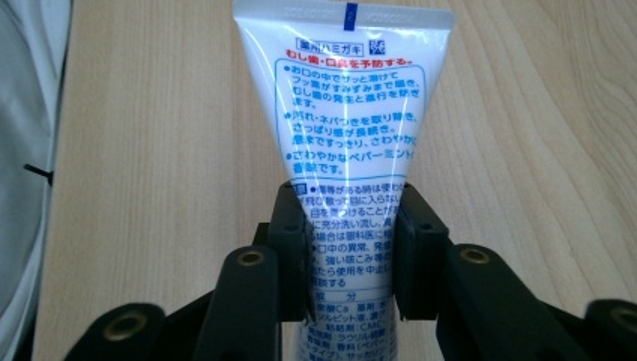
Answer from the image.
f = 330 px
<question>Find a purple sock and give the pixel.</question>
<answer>Not in view</answer>
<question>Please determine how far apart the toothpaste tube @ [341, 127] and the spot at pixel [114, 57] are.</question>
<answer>Around 15.1 cm</answer>
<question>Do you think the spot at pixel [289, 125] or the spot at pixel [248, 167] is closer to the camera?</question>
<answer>The spot at pixel [289, 125]</answer>
